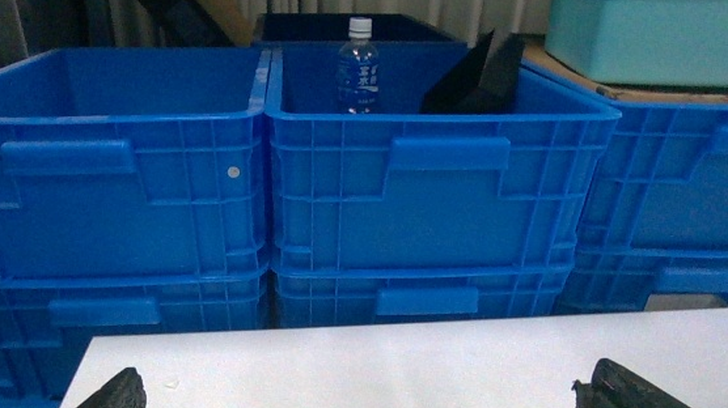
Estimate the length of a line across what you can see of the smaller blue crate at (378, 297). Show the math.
Real size ≈ 29.5 cm
Opposite edges: (276, 300), (558, 294)
Size in the image = √((558 − 276)² + (300 − 294)²) = 282 px
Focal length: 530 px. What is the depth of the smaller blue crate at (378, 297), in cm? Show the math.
Depth = focal length × real size ÷ size in the image = 530 × 29.5 ÷ 282 = 55.4 cm
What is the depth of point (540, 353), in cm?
49.8
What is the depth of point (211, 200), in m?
0.461
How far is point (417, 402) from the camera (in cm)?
44.5
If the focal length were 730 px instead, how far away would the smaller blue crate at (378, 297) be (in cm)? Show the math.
Depth = focal length × real size ÷ size in the image = 730 × 29.5 ÷ 282 = 76.4 cm
